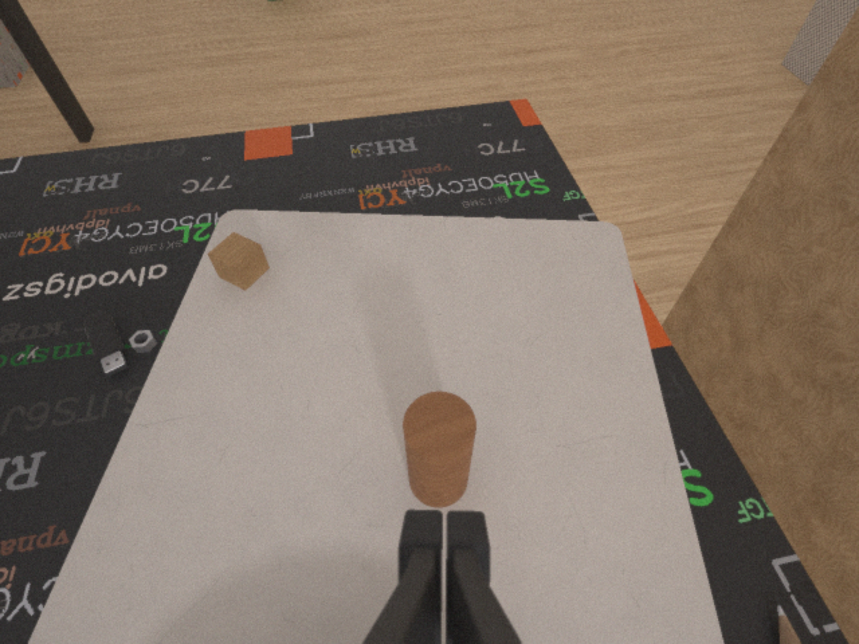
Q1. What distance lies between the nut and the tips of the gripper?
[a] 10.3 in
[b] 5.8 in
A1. a

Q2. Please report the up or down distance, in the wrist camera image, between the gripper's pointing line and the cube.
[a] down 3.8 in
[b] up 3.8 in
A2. b

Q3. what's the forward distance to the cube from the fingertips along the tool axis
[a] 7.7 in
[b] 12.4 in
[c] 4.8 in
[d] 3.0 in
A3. a

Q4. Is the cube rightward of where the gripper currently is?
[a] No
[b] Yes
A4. a

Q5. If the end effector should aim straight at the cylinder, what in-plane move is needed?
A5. left 0.1 in and up 0.3 in

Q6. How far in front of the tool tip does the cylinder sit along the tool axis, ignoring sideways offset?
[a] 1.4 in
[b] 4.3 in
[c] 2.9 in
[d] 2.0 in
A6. c

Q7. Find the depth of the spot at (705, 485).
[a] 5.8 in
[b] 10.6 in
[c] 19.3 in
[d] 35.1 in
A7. b

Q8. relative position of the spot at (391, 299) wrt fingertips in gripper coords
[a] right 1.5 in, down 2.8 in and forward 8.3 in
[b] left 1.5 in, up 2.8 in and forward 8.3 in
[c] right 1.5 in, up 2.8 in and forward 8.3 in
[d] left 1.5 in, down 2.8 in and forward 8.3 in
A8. b

